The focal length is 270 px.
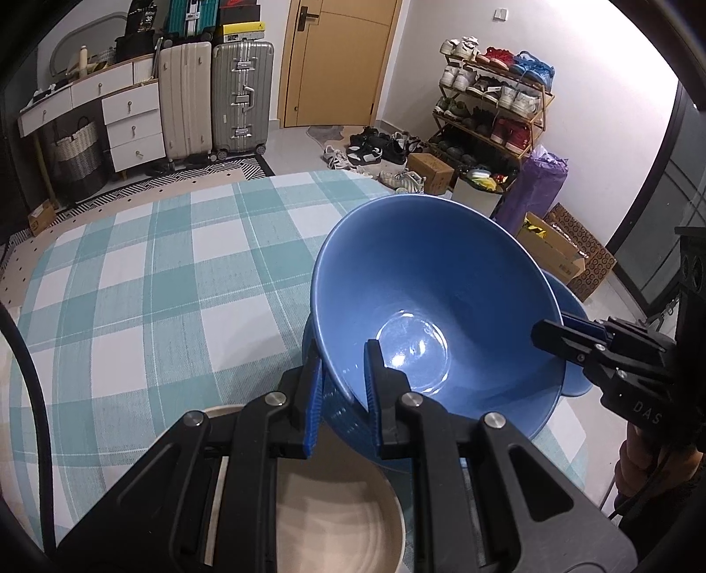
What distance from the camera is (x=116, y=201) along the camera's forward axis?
4.108 feet

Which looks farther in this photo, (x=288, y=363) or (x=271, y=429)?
(x=288, y=363)

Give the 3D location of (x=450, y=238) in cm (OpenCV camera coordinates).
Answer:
(9.9, -3.4, 23.6)

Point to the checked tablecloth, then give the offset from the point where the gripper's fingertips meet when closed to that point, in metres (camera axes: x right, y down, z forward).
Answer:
[146, 282], offset (-0.294, -0.022, 0.195)

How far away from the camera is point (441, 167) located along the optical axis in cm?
168.3

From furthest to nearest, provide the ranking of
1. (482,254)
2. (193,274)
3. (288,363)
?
(193,274) → (288,363) → (482,254)

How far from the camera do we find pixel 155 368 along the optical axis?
24.9 centimetres

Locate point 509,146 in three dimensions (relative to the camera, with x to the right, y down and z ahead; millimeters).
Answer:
(1096, -845, 1384)

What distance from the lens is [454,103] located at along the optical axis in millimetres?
1657

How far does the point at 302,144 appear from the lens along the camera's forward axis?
207.7 cm

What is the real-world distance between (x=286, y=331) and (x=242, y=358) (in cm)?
6.5

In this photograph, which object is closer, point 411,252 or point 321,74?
point 411,252

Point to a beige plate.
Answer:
(336,525)

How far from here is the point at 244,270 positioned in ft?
1.232

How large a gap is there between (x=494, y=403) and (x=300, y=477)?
0.185m

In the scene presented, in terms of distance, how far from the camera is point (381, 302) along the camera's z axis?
0.748 ft

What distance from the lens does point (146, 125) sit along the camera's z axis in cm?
120.3

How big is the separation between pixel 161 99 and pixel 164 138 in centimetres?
28.9

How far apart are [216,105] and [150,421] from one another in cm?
184.8
